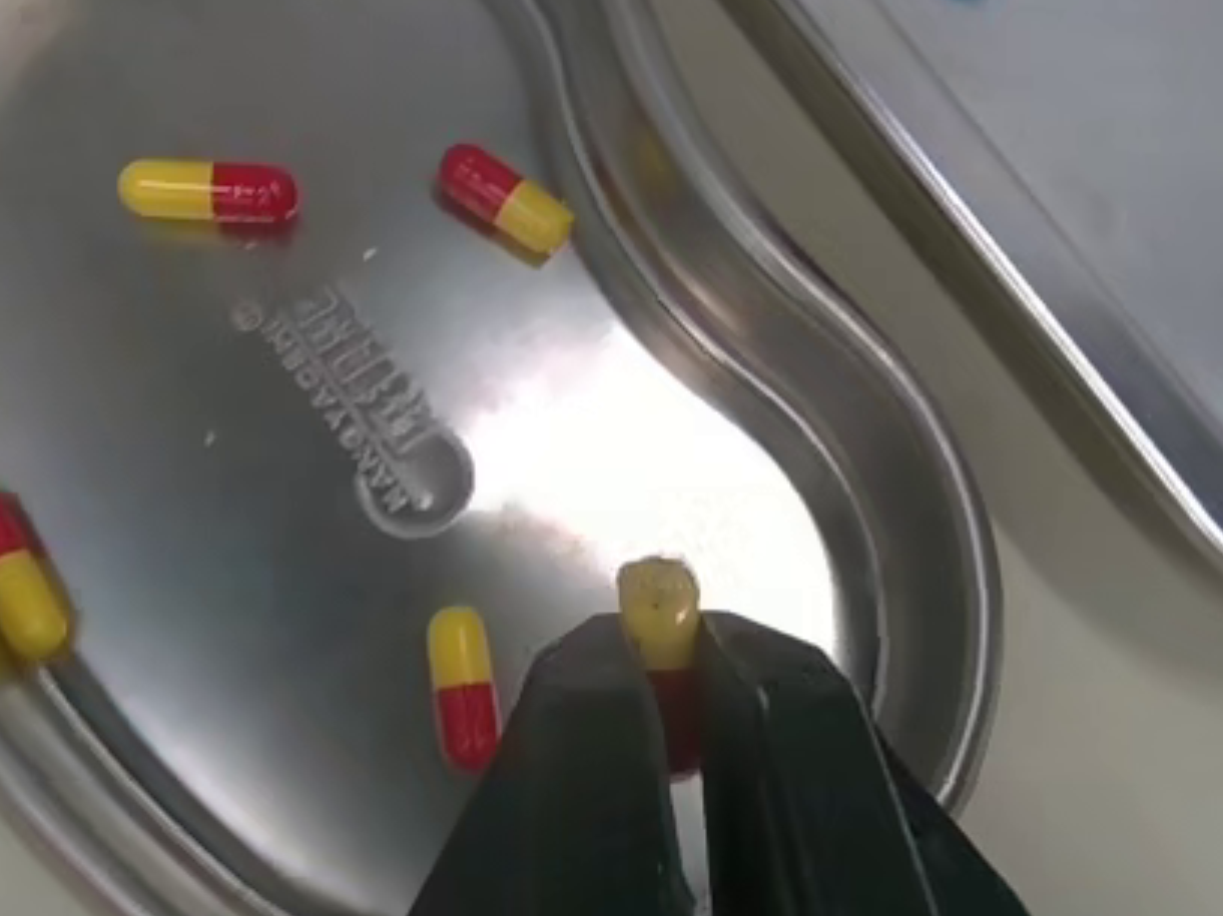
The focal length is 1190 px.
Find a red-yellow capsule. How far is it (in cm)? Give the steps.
Location: (244, 196)
Opposite edges: (121, 189), (298, 198)
Size in pixels = √((298 - 121)² + (198 - 189)²) = 177 px
Real size ≈ 2.4 cm
Distance = focal length · real size / size in pixels = 1190 · 2.4 / 177 = 16.1 cm
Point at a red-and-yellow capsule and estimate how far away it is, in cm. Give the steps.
Location: (458, 638)
Opposite edges: (453, 607), (473, 771)
Size in pixels = √((473 - 453)² + (771 - 607)²) = 165 px
Real size ≈ 2.1 cm
Distance = focal length · real size / size in pixels = 1190 · 2.1 / 165 = 15.1 cm
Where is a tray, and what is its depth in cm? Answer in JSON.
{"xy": [16, 7], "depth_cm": 16.3}
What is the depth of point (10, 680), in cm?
14.1
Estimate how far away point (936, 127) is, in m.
0.147
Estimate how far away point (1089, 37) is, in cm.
17.8
